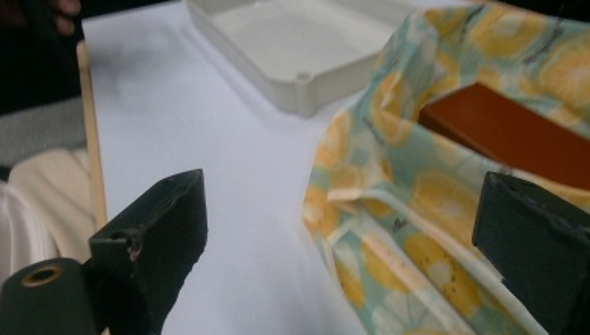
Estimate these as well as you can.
Prompt: Which sits closer to the camera, the point at (214, 305) or the point at (285, 103), in this frame?
Response: The point at (214, 305).

Prompt: Need to know the nearer one: the point at (3, 157) or the point at (128, 235).
Response: The point at (128, 235).

Prompt: What's the camera's distance to the point at (321, 11)? No need to be exact.
Response: Approx. 48cm.

